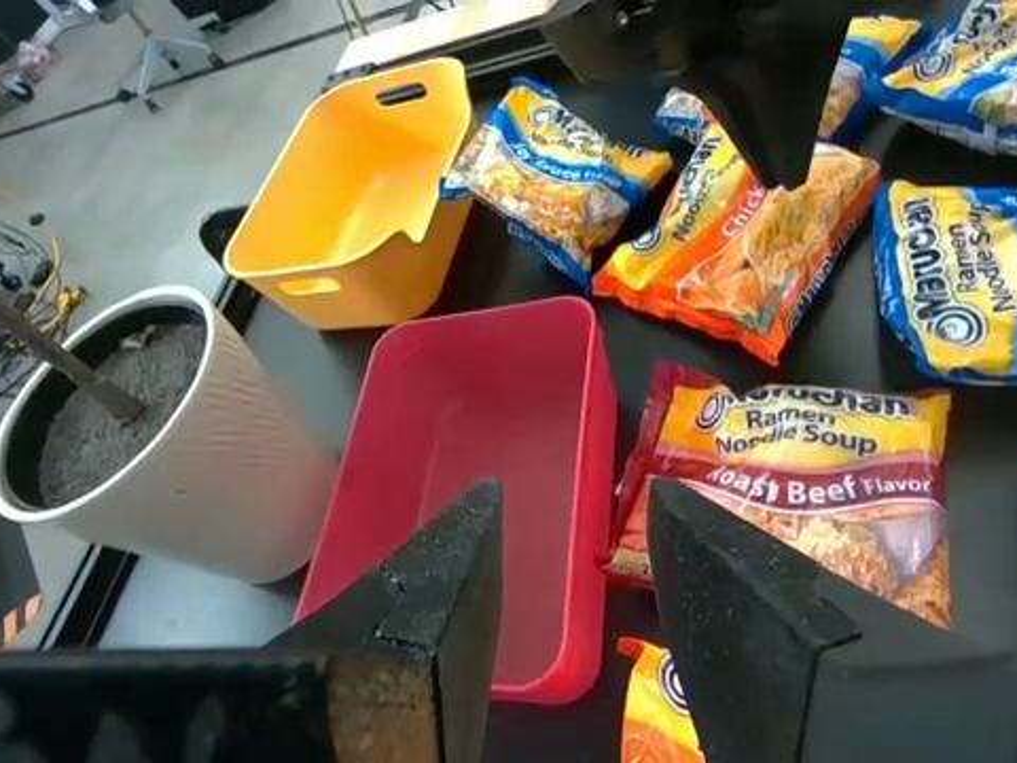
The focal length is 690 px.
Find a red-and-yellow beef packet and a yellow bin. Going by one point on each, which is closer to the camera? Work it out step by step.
Red-and-yellow beef packet: pixel (795, 477), depth ≈ 27.4 cm
Yellow bin: pixel (350, 191), depth ≈ 57.5 cm
Depths: 27.4 < 57.5
Closer to the camera: red-and-yellow beef packet
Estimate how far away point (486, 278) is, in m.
0.477
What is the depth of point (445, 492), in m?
0.383
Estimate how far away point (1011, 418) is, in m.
0.292
